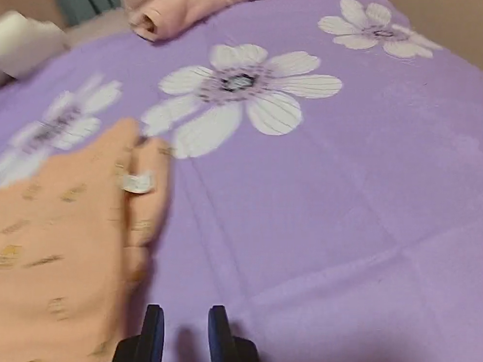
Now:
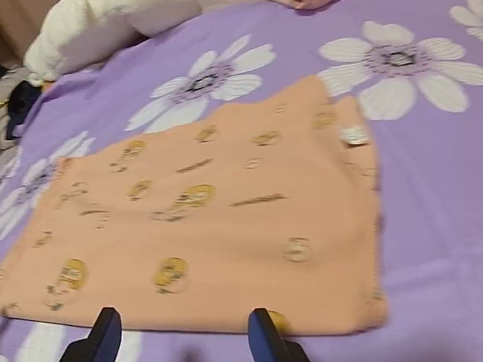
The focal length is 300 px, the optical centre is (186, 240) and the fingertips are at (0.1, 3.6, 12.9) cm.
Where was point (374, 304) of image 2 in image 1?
[102, 356]
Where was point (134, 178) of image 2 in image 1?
out of view
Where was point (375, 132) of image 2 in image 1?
[175, 173]
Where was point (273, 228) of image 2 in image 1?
[45, 289]
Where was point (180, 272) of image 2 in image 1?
out of view
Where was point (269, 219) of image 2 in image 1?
[44, 280]
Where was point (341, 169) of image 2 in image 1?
[111, 226]
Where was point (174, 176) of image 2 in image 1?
out of view
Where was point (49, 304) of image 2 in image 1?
out of view
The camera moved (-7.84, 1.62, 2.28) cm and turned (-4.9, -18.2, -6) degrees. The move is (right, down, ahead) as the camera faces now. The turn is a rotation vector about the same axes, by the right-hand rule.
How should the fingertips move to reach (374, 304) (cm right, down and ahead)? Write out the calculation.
Same point in image 1: (102, 356)
Lens distortion: too large to triangulate
Depth by eye ≈ 11.6 cm
Right of the camera ≈ 8.6 cm
Down from the camera ≈ 2.9 cm
Offset = (right, down, depth) - fingertips = (8.6, 2.9, 11.6) - (0.1, 3.6, 12.9) = (8.5, -0.7, -1.3) cm
Between the fingers? no
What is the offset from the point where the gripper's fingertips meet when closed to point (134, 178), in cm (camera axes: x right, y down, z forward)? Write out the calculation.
Same point in image 1: out of view, so can't triangulate
Depth by eye ≈ 29.0 cm
Right of the camera ≈ -5.2 cm
Down from the camera ≈ -6.1 cm
Offset = (right, down, depth) - fingertips = (-5.2, -6.1, 29.0) - (0.1, 3.6, 12.9) = (-5.3, -9.7, 16.1) cm
Between the fingers? no
